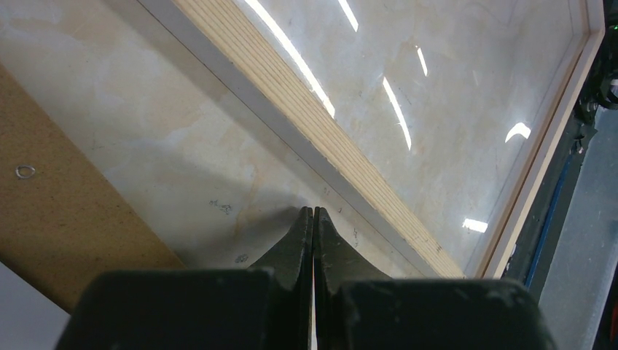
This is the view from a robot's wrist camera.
How far apart are the point at [279, 134] and the point at [266, 116] in real space, point to point? Measure in cm. -> 1.1 cm
Which of the point at [561, 169] or the point at [334, 138] is the shorter distance from the camera? -> the point at [334, 138]
What is the depth value of the point at [266, 116]? Measure in cm. -> 12.8 cm
Looking at this photo, is the point at [570, 202] or the point at [279, 134] farther from where the picture was taken? -> the point at [570, 202]
Which would the camera see as farther away: the point at [521, 152] or the point at [299, 122]? -> the point at [521, 152]
